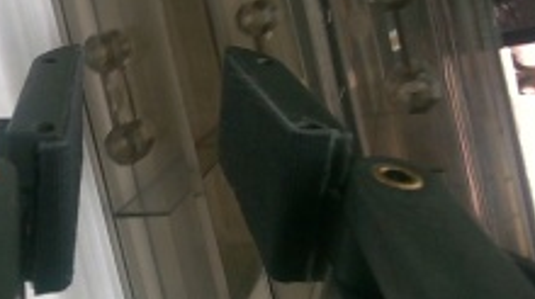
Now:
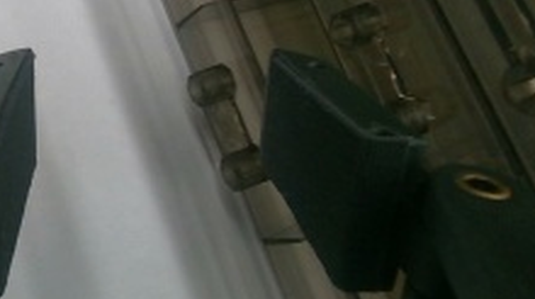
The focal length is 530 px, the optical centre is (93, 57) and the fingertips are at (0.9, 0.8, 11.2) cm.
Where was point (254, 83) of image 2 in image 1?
[145, 54]
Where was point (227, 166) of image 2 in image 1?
[118, 139]
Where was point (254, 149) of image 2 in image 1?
[139, 124]
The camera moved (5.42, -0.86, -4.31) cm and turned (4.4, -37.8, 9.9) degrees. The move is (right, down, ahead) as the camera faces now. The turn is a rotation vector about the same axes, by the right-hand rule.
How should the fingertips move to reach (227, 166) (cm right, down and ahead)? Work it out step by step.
Match in image 1: (118, 139)
Lens distortion: small
With the camera's turn undone = (118, 139) rotated by (-4.4, 37.8, -9.9) degrees = (575, 171)
Parallax in x = 575 - 227 = 348 px
Pixels from centre = 575 - 93 = 482 px
Depth = (focal length × move right - pixels from centre × move ahead) / parallax = (530 × 5.42 - 482 × (-4.31)) / 348 = (2872.6 - (-2077.42)) / 348 = 4950.02 / 348 = 14.2 cm
Right of the camera = (x - centre x) × depth / focal length = (227 - 93) × 14.2 / 530 = 3.6 cm
Down from the camera = (y - centre y) × depth / focal length = (166 - 57) × 14.2 / 530 = 2.9 cm
From the fingertips = (right, down, depth) - fingertips = (3.6, 2.9, 14.2) - (0.9, 0.8, 11.2) = (2.7, 2.1, 3.0) cm
Would closing now pinch that exact spot? no
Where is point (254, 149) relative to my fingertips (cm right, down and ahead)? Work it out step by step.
Match in image 1: (139, 124)
Lens distortion: small
With the camera's turn undone = (139, 124) rotated by (-4.4, 37.8, -9.9) degrees = (608, 149)
Parallax in x = 608 - 254 = 354 px
Pixels from centre = 608 - 93 = 515 px
Depth = (focal length × move right - pixels from centre × move ahead) / parallax = (530 × 5.42 - 515 × (-4.31)) / 354 = (2872.6 - (-2219.65)) / 354 = 5092.25 / 354 = 14.4 cm
Right of the camera = (x - centre x) × depth / focal length = (254 - 93) × 14.4 / 530 = 4.4 cm
Down from the camera = (y - centre y) × depth / focal length = (149 - 57) × 14.4 / 530 = 2.5 cm
From the fingertips = (right, down, depth) - fingertips = (4.4, 2.5, 14.4) - (0.9, 0.8, 11.2) = (3.5, 1.7, 3.2) cm
Would closing now pinch that exact spot? no
